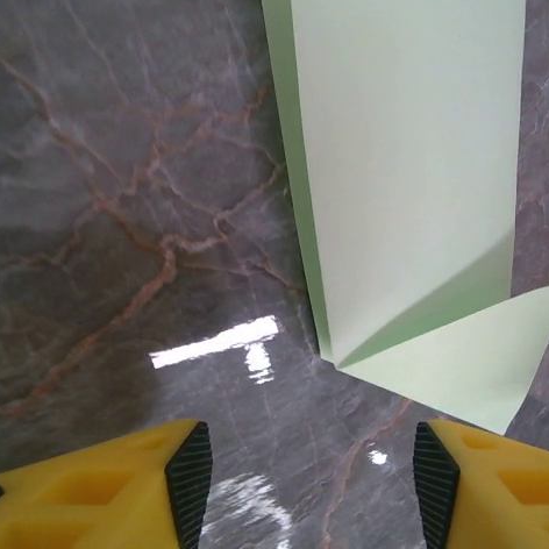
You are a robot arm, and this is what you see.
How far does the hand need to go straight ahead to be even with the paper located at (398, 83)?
about 5.9 centimeters

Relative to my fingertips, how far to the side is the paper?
right by 2.2 centimeters

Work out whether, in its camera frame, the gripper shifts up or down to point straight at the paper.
up

